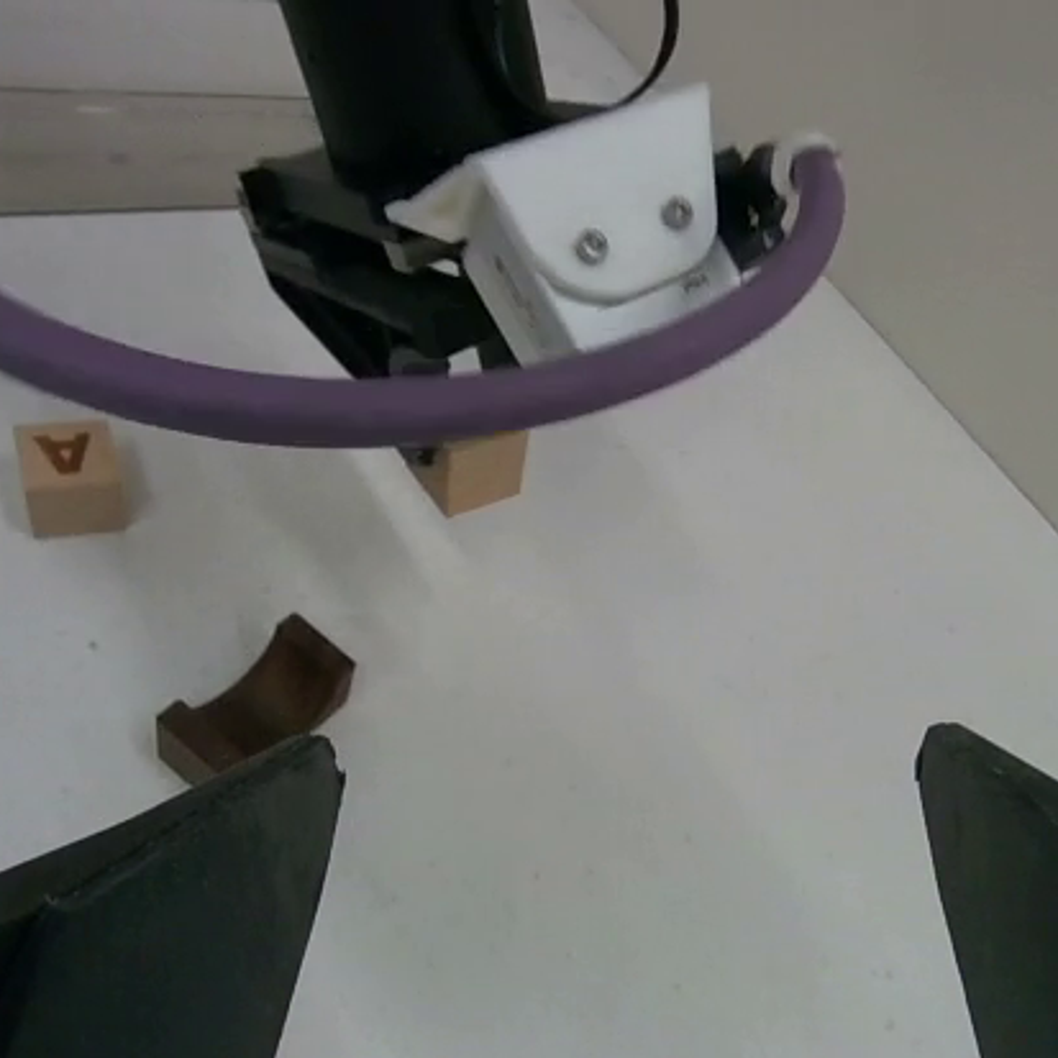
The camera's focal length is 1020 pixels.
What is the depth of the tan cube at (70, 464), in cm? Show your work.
Real size ~ 4.0 cm
Opposite edges: (64, 422), (80, 534)
Size in the image = sqrt((80 - 64)**2 + (534 - 422)**2) = 113 px
Distance from the camera = focal length * real size / size in the image = 1020 * 4.0 / 113 = 36.1 cm
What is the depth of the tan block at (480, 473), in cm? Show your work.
Real size ~ 3.5 cm
Opposite edges: (422, 485), (523, 465)
Size in the image = sqrt((523 - 422)**2 + (485 - 465)**2) = 103 px
Distance from the camera = focal length * real size / size in the image = 1020 * 3.5 / 103 = 34.7 cm
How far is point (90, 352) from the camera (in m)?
0.10
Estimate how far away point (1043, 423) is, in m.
0.57
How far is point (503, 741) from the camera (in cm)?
38.6
